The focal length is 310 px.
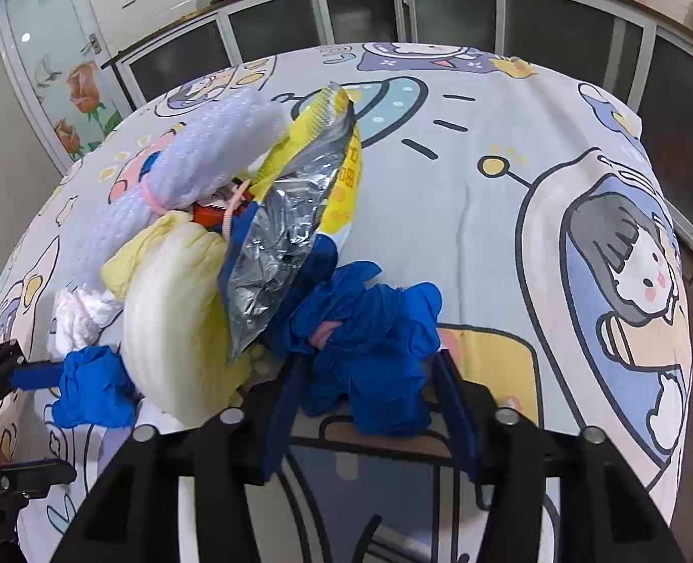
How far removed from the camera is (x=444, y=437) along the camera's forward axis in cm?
10.7

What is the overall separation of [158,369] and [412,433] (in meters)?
0.10

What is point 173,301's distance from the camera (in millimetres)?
100

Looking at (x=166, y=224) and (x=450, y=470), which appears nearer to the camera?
(x=450, y=470)

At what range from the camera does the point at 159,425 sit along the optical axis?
12.8 cm

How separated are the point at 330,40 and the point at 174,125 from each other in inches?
51.55

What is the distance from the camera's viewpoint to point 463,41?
1.00 meters

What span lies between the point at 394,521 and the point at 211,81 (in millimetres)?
611

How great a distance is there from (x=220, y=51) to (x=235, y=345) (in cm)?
149.8

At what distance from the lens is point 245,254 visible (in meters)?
0.11

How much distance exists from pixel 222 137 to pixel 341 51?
1.247 feet

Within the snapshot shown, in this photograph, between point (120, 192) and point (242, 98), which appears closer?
point (242, 98)

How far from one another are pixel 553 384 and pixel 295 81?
1.330ft

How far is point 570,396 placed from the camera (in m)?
0.10

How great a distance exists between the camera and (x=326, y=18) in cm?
109.7

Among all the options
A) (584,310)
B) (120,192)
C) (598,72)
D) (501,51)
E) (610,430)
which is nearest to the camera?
(610,430)

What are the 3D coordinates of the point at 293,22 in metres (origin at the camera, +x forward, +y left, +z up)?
(1.060, 0.277, 1.203)

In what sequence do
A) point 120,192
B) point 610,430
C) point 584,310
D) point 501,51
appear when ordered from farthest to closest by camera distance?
point 501,51 > point 120,192 > point 584,310 > point 610,430

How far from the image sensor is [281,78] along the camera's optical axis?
0.35 m

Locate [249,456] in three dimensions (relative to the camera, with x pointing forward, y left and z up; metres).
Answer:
(0.066, 0.025, -0.044)

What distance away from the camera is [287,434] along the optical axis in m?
0.09

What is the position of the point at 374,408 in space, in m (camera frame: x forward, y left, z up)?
(0.111, -0.010, -0.048)

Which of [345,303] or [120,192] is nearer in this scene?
[345,303]
